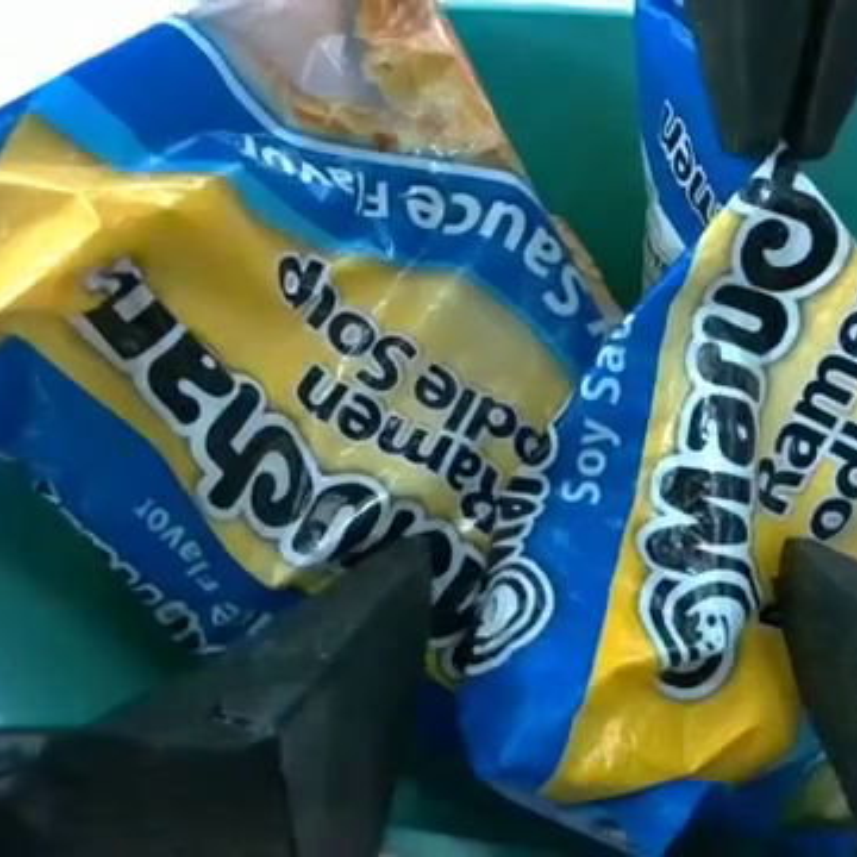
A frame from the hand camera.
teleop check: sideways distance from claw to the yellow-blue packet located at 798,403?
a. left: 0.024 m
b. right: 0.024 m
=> b
